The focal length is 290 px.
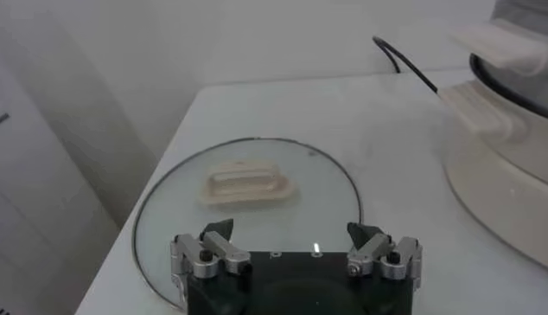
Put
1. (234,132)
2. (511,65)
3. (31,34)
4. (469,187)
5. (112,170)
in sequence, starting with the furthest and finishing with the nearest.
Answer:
(112,170), (31,34), (234,132), (469,187), (511,65)

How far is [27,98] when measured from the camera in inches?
21.33

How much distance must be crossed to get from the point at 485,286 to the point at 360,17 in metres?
0.503

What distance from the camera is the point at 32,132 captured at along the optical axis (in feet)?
1.781

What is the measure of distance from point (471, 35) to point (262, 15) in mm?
420

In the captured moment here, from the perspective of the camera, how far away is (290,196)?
381 millimetres

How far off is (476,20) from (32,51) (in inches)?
36.98

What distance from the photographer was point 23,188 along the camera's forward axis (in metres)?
0.518

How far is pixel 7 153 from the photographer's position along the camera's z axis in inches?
19.50

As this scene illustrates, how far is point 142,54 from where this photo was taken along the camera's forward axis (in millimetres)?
625

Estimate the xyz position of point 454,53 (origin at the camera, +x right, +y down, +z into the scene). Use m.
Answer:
(0.390, -0.225, 0.607)

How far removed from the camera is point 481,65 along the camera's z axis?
0.965ft

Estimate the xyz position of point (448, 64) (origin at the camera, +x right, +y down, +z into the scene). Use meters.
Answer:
(0.388, -0.207, 0.625)

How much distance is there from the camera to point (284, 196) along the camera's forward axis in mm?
343

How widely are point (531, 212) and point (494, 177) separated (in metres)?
0.042

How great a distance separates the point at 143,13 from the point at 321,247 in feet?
1.858

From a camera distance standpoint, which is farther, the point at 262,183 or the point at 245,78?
the point at 245,78

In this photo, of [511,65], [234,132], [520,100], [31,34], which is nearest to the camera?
[511,65]

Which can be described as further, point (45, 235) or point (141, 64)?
point (141, 64)

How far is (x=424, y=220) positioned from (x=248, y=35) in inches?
18.92

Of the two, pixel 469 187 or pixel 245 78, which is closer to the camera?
pixel 469 187

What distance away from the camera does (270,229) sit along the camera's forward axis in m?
0.344

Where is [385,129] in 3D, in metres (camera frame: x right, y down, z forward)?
(0.189, -0.048, 0.482)
